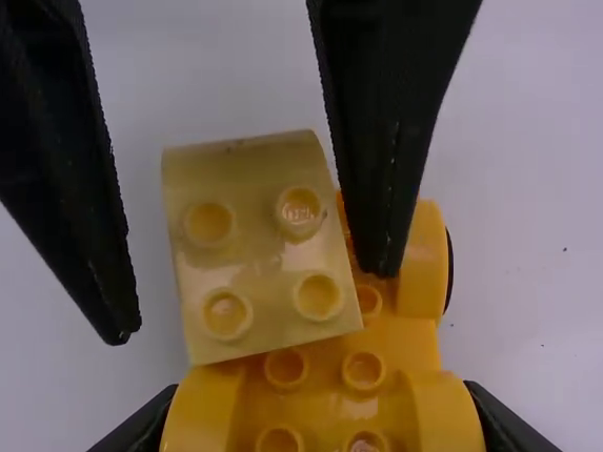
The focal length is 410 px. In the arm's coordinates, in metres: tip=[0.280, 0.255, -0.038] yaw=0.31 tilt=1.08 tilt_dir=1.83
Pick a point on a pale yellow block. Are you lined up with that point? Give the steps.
Pale yellow block: pixel (250, 275)
Going straight down, the gripper lands at: (323, 408)
Offset right in the image ≈ -0.015 m
Offset up in the image ≈ 0.014 m
Image right, in the arm's axes = (cos(yaw), sin(yaw)) = (cos(0.31), sin(0.31)) = (0.952, 0.305)
Image up, in the arm's axes = (-sin(yaw), cos(yaw)) = (-0.305, 0.952)
Move = offset right × image right + offset up × image up = -0.015 × (0.952, 0.305) + 0.014 × (-0.305, 0.952) = (-0.019, 0.009) m
Target = tip + move = (0.280, 0.255) + (-0.019, 0.009) = (0.261, 0.264) m
Length of the move = √((-0.019)² + 0.009²) = 0.021 m
Lined up (within 0.02 m)? 0.021 ≥ 0.02, so no
